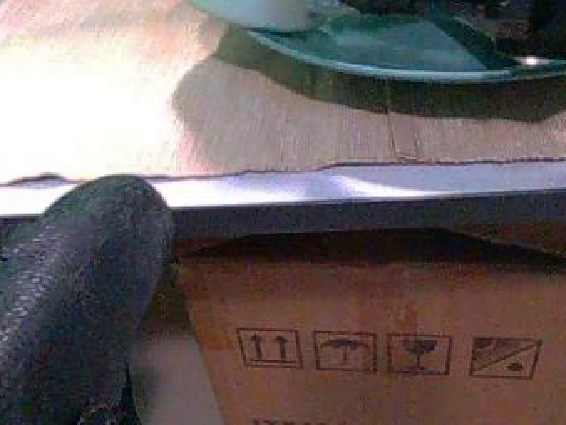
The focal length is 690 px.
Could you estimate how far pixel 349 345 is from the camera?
51.6 centimetres

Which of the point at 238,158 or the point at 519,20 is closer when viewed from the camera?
the point at 519,20

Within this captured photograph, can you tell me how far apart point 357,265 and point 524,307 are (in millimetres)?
118

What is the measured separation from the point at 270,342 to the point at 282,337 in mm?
13

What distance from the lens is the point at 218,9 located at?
0.266 metres

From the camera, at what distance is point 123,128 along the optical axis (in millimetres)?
297

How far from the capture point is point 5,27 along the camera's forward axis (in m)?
0.379

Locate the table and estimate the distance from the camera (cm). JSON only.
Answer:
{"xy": [114, 99], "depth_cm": 31.4}

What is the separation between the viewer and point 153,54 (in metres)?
0.340

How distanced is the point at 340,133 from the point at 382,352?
0.283 meters

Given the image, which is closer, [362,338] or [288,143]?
[288,143]

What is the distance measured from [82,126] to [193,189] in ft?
0.233

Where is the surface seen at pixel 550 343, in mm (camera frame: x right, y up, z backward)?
(190, -94, -483)

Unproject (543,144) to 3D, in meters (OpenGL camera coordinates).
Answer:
(0.099, 0.026, -0.254)

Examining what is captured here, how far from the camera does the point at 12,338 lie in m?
0.064

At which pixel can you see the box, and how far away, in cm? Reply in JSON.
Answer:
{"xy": [392, 373], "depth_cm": 53.7}

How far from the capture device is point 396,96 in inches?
11.26

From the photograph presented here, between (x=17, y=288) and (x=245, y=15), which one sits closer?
(x=17, y=288)

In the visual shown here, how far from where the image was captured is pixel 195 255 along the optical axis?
473mm
